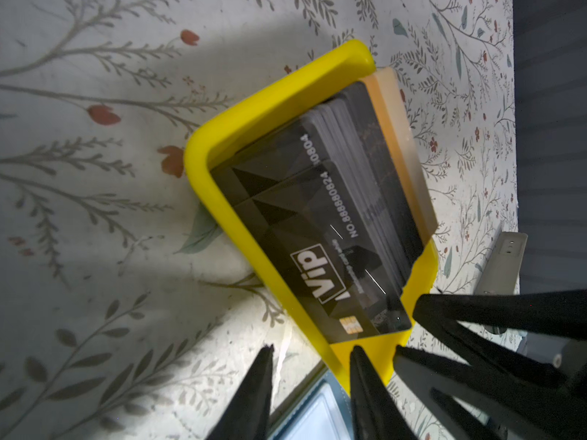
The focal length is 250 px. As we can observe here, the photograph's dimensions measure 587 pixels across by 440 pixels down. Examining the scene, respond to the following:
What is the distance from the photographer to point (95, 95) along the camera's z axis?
3.35 inches

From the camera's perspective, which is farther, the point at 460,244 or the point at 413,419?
the point at 460,244

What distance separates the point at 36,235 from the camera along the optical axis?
0.08m

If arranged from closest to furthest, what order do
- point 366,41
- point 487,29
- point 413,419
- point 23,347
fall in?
point 23,347, point 366,41, point 413,419, point 487,29

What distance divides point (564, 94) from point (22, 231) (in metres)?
0.67

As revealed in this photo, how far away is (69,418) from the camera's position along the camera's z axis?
0.08 metres

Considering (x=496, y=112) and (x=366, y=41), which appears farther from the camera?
(x=496, y=112)

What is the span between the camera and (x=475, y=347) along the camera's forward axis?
0.10 m

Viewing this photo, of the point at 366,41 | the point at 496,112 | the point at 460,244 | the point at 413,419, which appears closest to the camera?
the point at 366,41

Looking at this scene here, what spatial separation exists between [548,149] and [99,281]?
64.9 cm

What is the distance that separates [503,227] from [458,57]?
0.27 meters

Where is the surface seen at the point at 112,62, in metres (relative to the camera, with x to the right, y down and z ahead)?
(-0.061, -0.050, 0.088)

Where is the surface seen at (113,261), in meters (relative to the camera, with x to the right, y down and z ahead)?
(-0.062, 0.013, 0.089)

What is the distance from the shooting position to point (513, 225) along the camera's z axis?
16.58 inches

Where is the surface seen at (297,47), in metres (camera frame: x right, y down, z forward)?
(0.002, -0.087, 0.133)

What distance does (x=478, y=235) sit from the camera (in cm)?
31.4

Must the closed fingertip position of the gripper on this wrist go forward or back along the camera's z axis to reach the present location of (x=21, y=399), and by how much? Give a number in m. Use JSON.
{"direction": "back", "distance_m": 0.018}

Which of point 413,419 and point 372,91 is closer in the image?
point 372,91

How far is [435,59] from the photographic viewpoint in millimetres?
229

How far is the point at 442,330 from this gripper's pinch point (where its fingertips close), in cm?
6.0

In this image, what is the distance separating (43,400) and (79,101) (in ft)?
0.29

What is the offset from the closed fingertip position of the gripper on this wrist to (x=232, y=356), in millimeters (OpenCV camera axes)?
(-34, 7, 19)

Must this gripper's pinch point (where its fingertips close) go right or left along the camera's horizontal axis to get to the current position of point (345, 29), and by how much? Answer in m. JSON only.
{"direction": "right", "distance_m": 0.027}

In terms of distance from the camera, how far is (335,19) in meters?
0.15

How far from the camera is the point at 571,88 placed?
1.279ft

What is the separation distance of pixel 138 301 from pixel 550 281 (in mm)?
679

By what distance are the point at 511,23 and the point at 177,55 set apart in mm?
564
